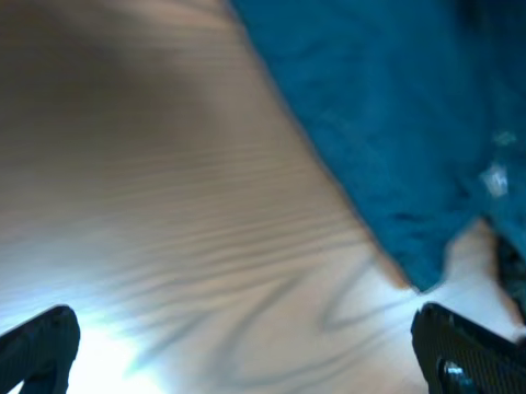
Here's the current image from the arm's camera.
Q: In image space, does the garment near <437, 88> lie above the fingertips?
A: yes
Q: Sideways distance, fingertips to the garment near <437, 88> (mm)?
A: 187 mm to the right
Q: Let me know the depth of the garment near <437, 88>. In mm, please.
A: 346 mm
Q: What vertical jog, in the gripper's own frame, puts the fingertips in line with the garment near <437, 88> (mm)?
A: 17 mm up
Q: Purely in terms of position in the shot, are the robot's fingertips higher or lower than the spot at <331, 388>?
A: higher
